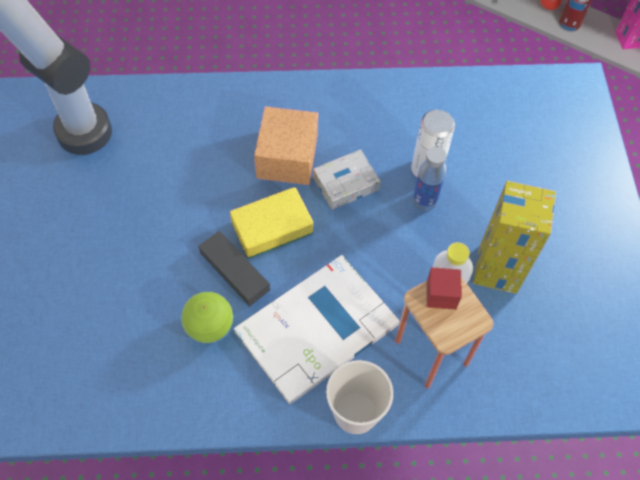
* **camera-to-sponge seen at (271, 222) distance:** 1236 mm
* **Distance (the block seen at (444, 288), the sponge seen at (271, 222)):** 343 mm
* **the cup seen at (359, 395) z distance from camera:** 1137 mm
